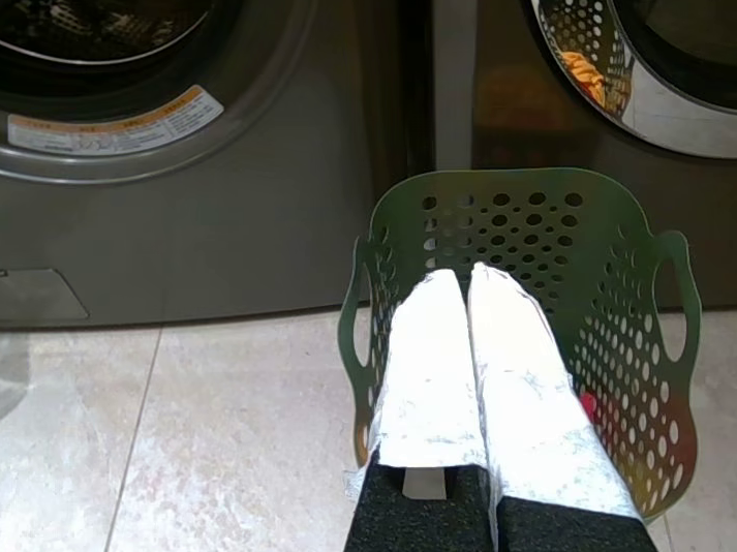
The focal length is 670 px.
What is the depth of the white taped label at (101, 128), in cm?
78.3
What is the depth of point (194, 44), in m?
0.71
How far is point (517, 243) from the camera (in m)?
0.81
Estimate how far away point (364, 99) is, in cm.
74.3
